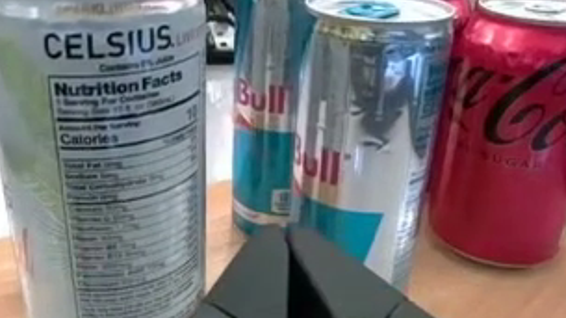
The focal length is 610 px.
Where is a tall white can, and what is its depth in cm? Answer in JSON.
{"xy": [91, 13], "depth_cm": 12.8}
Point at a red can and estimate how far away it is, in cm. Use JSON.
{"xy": [533, 51], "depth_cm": 24.6}
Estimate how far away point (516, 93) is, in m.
0.25
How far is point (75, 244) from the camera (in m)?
0.15
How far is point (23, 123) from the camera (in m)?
0.14
